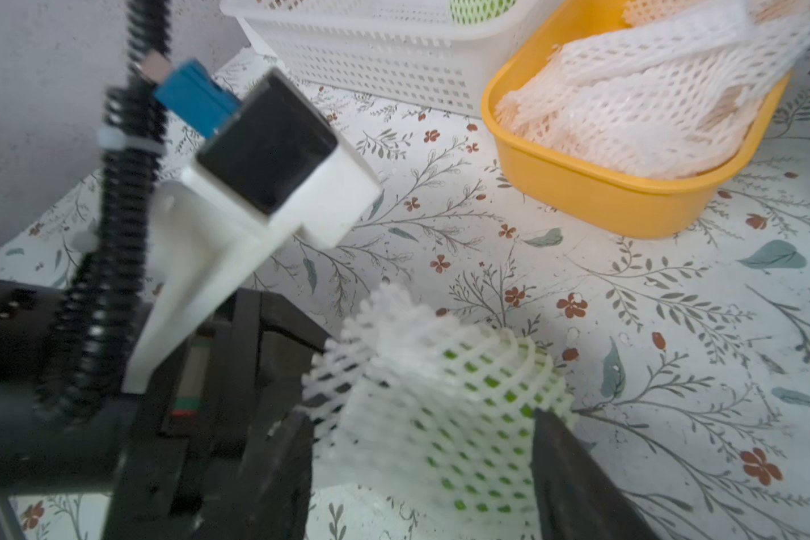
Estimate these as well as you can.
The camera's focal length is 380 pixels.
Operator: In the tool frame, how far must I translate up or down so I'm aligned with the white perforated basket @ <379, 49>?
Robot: It's 63 mm up.
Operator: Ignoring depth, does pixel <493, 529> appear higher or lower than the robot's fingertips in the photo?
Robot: Pixel <493, 529> is lower in the photo.
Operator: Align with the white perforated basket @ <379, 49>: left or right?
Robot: The white perforated basket @ <379, 49>? left.
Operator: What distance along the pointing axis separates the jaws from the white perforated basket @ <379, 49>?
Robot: It's 298 mm.
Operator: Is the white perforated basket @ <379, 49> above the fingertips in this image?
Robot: Yes.
